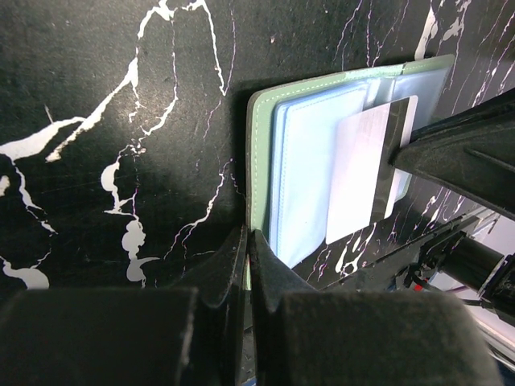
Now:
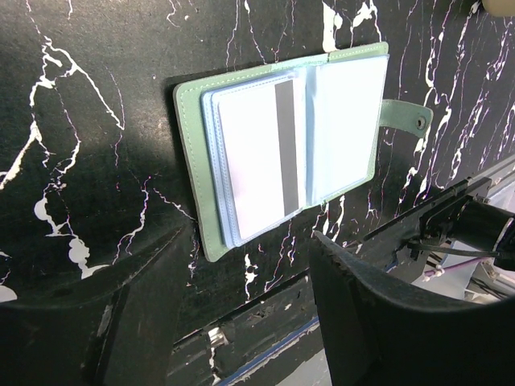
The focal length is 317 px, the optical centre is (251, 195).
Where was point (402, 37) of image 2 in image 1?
[470, 63]
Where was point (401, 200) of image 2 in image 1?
[416, 227]
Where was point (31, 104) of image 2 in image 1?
[139, 35]
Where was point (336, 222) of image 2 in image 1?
[365, 240]
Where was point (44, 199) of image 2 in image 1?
[116, 164]
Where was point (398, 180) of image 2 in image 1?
[420, 206]
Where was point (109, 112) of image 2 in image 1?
[216, 70]
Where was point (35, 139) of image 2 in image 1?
[130, 83]
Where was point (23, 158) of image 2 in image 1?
[109, 105]
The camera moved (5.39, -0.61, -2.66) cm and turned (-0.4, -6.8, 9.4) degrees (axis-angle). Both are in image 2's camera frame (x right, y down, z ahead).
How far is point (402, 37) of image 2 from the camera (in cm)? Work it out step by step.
In image 1: (470, 63)
Lens distortion: small
Without the rotation = (470, 63) rotated by (0.4, 6.8, -9.4) degrees = (503, 7)
Disparity in x = 503 - 402 = 101 px
Pixels from centre = 503 - 251 = 252 px
Depth = (focal length · move right - pixels from centre · move ahead) / disparity = (317 · 5.39 - 252 · (-2.66)) / 101 = (1708.63 - (-670.32)) / 101 = 2378.95 / 101 = 23.6 cm
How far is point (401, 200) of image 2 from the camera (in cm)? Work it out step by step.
In image 1: (416, 227)
Lens distortion: small
Without the rotation = (416, 227) rotated by (0.4, 6.8, -9.4) degrees = (470, 194)
Disparity in x = 470 - 401 = 69 px
Pixels from centre = 470 - 251 = 219 px
Depth = (focal length · move right - pixels from centre · move ahead) / disparity = (317 · 5.39 - 219 · (-2.66)) / 69 = (1708.63 - (-582.54)) / 69 = 2291.17 / 69 = 33.2 cm
